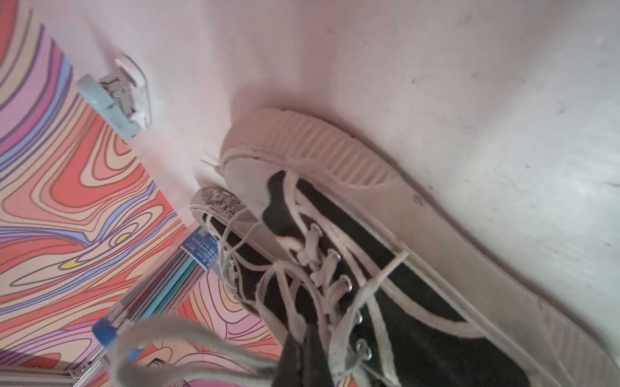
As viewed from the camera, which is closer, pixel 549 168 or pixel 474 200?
pixel 549 168

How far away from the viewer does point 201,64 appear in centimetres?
17.7

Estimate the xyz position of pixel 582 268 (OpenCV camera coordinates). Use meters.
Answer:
(0.115, 0.030, 0.109)

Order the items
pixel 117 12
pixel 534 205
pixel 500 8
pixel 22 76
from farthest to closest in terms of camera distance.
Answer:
pixel 22 76
pixel 117 12
pixel 534 205
pixel 500 8

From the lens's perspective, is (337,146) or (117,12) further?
(117,12)

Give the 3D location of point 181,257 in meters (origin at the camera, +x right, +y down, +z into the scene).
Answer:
(-0.185, 0.085, 0.362)

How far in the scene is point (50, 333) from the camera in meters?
0.61

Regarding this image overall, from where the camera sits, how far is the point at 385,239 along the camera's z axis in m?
0.12

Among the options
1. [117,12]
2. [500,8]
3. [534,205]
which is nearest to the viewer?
[500,8]

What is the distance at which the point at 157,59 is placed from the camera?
8.36 inches

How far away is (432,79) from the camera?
0.313 ft

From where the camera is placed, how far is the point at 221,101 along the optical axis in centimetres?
19.2

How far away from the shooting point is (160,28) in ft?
0.59

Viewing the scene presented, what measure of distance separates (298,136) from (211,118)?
0.400 feet

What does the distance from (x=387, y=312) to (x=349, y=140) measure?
0.08m

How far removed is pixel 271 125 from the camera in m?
0.14

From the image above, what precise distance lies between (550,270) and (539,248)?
1.3cm

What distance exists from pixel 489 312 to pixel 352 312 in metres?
0.06

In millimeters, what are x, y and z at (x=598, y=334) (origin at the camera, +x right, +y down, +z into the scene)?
(141, 64, 125)

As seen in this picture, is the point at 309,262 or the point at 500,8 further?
the point at 309,262

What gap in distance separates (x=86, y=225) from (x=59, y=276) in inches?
5.03

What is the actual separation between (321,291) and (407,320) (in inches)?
2.23

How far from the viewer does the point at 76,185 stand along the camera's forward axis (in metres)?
0.49
